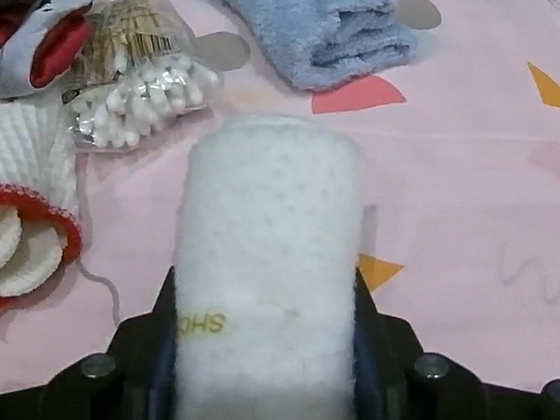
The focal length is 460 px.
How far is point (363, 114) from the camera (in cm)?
17.0
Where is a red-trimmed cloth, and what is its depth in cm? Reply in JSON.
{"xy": [1, 195], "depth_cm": 10.8}
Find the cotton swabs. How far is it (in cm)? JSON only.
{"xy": [143, 91], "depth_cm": 15.1}
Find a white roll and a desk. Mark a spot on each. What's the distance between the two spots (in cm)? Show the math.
White roll: at (269, 284), depth ~ 9.0 cm
Desk: at (529, 165), depth ~ 15.2 cm
Offset across the image ~ 10.2 cm
Depth offset = 15.2 - 9.0 = 6.2 cm
Distance = sqrt(offset across the image**2 + depth offset**2) = sqrt(10.2**2 + 6.2**2) = 11.9 cm
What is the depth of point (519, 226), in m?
0.136
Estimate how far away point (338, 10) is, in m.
0.162
